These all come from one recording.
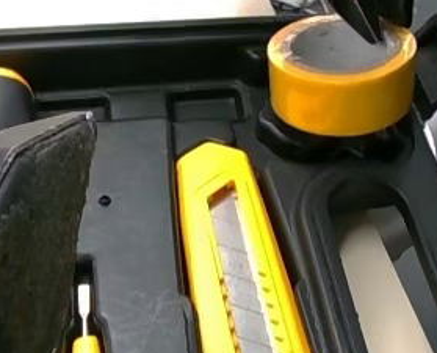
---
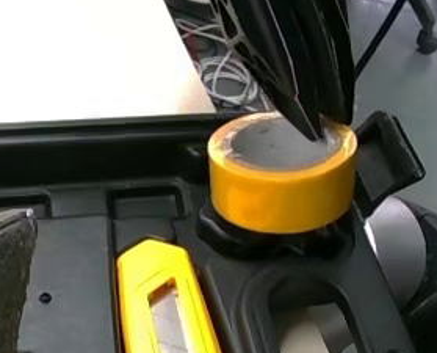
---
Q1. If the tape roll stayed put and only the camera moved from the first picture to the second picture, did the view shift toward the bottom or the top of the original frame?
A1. the top

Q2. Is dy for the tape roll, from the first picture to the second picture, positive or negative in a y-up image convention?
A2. negative

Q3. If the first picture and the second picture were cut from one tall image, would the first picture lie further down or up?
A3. down

